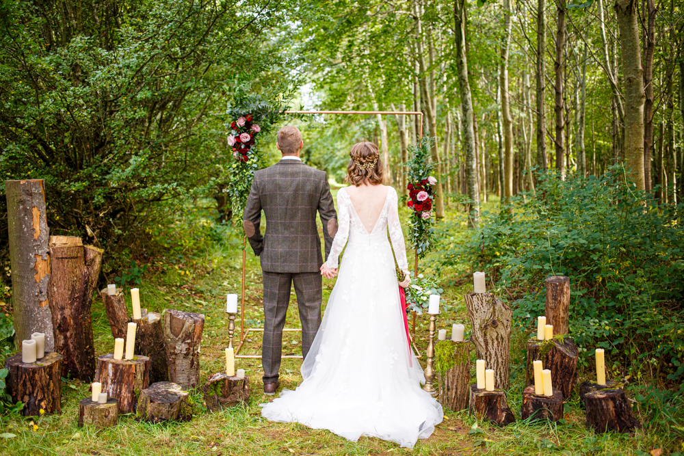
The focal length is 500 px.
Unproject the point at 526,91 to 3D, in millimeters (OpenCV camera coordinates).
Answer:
(6724, -4965, 18172)

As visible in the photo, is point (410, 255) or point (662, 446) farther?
point (410, 255)

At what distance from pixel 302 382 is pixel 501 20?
1141 cm

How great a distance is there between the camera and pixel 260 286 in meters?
8.62

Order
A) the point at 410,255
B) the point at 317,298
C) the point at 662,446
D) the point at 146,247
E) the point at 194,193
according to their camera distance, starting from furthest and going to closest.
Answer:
the point at 410,255 > the point at 146,247 > the point at 194,193 > the point at 317,298 > the point at 662,446

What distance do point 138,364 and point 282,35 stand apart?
6.13 meters

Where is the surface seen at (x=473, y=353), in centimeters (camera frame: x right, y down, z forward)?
(141, 134, 533)

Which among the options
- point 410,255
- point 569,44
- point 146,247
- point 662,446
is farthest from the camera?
point 569,44

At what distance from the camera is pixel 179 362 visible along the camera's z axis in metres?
4.27

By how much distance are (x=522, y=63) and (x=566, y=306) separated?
16.3 meters

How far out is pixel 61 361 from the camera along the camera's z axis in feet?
14.5

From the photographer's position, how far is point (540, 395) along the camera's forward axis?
378cm

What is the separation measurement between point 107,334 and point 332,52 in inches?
338

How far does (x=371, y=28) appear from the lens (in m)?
12.6

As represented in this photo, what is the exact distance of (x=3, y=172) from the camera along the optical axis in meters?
5.09

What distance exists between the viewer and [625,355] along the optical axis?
4668 millimetres

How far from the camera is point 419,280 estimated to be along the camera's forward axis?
4.91 m

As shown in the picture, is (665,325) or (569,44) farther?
(569,44)

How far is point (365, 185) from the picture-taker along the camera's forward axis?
4.40m

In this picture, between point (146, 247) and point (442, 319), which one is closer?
point (442, 319)

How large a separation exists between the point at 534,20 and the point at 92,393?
14.2m

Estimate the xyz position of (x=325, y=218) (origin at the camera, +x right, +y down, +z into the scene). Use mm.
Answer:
(-153, -88, 4559)

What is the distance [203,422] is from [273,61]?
5416mm
